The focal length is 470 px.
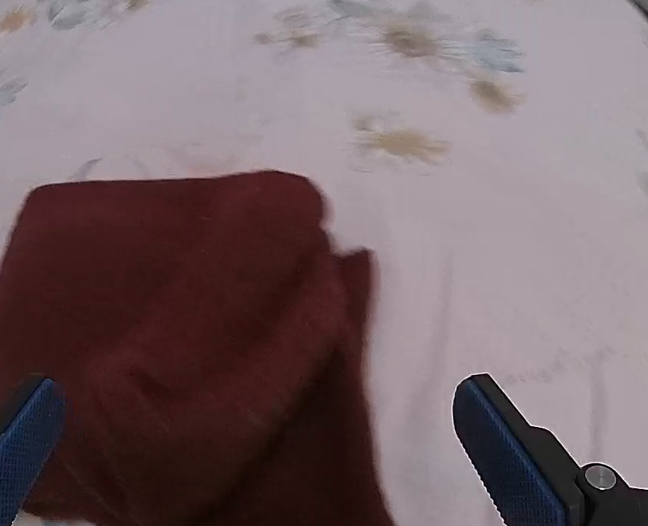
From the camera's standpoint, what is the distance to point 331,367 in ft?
0.872

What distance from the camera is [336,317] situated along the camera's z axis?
0.272 m

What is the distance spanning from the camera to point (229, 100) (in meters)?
0.411

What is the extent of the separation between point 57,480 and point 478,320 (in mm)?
293

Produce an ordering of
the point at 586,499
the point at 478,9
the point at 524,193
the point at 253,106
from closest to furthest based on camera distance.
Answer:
the point at 586,499 → the point at 524,193 → the point at 253,106 → the point at 478,9

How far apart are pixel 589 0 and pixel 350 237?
0.609 m

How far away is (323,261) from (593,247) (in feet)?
0.747

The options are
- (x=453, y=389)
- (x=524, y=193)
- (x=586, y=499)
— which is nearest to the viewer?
(x=586, y=499)

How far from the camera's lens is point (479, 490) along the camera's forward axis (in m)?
0.254

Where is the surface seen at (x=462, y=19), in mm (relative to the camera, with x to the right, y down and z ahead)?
(176, -290, 496)

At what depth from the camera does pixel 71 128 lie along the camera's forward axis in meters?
0.394

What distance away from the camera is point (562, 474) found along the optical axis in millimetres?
73

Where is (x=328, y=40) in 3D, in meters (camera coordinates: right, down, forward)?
(0.010, -0.236, 0.460)

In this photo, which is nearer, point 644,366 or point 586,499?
point 586,499

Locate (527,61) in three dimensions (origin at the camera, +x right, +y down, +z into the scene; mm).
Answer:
(234, -220, 456)

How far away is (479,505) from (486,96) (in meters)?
0.357

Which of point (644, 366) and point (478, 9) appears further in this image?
point (478, 9)

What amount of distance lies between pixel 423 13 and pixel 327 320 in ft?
1.374

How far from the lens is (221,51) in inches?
17.79

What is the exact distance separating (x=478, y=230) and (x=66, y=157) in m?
0.361

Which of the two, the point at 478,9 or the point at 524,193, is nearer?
the point at 524,193

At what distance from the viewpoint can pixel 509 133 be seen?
0.394 metres

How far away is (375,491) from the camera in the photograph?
0.765 feet
